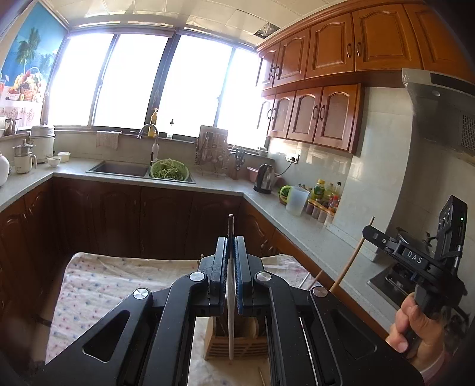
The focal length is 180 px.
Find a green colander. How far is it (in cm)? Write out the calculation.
Location: (169, 171)
Endpoints: (150, 167), (189, 171)
Apparent size = √((189 − 150)² + (171 − 167)²) = 39 px
True size ≈ 30.9 cm
Distance from the camera = focal length × true size / apparent size = 180 × 30.9 / 39 = 142.6 cm
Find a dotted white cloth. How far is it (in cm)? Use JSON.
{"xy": [98, 285], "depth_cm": 34.8}
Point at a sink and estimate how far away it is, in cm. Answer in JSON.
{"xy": [121, 169], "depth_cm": 133.3}
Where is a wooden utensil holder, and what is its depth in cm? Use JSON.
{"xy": [237, 346], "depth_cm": 24.0}
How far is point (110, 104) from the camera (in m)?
1.412
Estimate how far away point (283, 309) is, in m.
0.054
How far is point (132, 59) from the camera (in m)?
1.307
